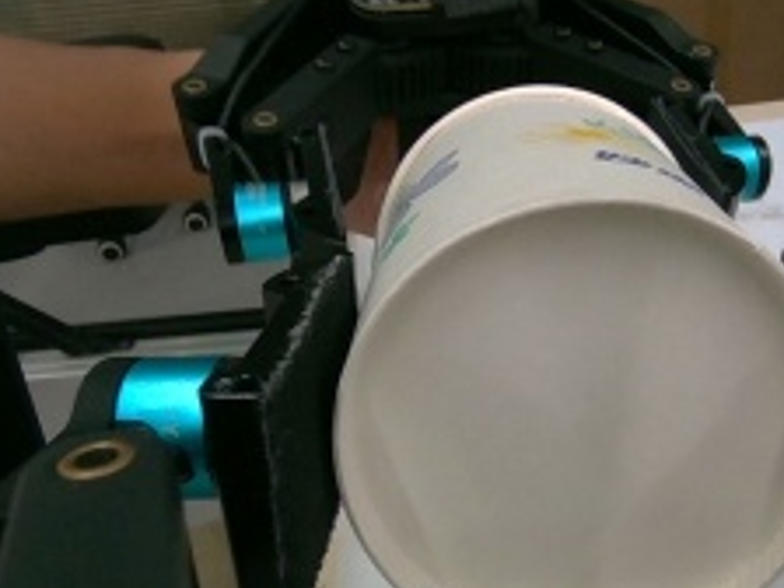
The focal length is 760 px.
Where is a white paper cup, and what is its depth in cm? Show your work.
Location: (593, 386)
Endpoints: (380, 569), (733, 225)
Size in pixels = √((733 − 380)² + (569 − 225)²) = 493 px
Real size ≈ 5.2 cm
Depth = focal length × real size / size in pixels = 760 × 5.2 / 493 = 8.0 cm
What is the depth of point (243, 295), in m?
1.65
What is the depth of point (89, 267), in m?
1.81
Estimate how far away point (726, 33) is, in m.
1.91
